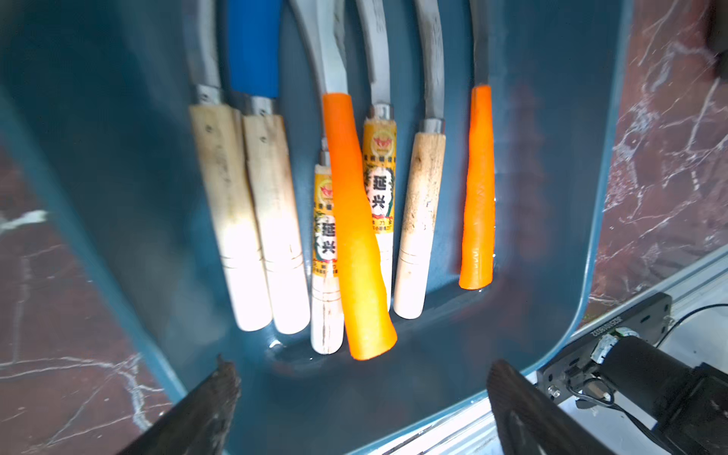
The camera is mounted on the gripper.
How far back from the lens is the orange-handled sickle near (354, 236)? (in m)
About 0.148 m

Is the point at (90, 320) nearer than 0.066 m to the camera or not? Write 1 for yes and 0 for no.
0

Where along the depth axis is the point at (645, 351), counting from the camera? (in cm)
About 28.5 cm

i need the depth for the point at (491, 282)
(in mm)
About 229 mm

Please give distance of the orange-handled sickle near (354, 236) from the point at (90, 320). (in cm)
About 17.9 cm

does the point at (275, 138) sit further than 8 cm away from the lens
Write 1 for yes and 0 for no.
1

